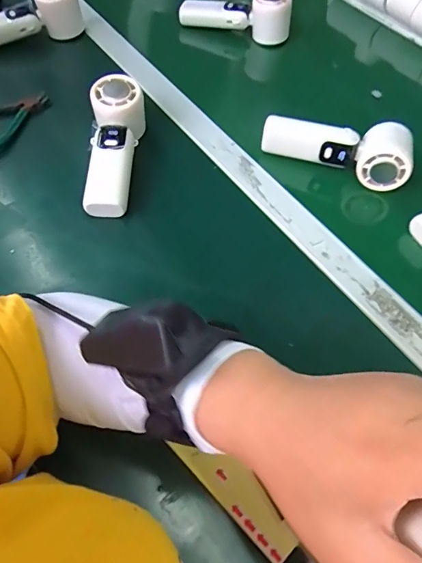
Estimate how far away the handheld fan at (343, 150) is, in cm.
49.6
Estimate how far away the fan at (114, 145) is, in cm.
47.3
